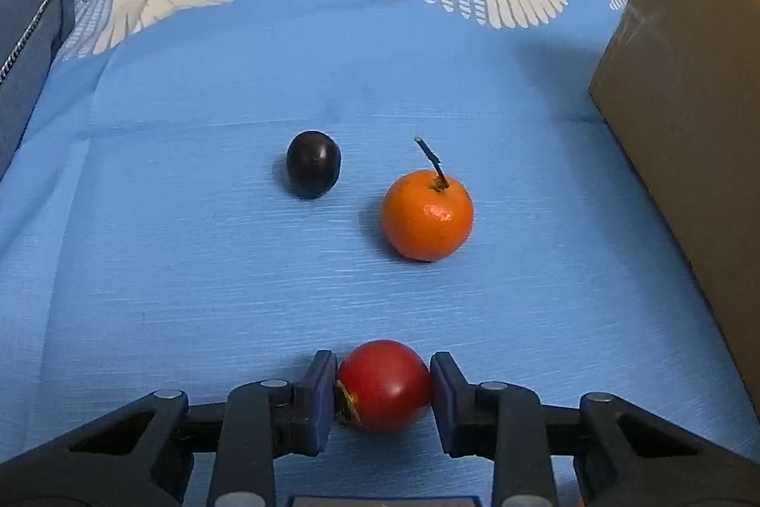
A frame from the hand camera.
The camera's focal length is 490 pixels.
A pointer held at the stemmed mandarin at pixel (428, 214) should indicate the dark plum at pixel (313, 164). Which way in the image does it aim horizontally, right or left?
left
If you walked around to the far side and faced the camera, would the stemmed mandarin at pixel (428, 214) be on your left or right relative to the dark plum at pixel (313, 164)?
left
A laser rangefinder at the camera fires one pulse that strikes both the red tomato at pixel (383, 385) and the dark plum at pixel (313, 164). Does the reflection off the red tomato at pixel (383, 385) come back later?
no
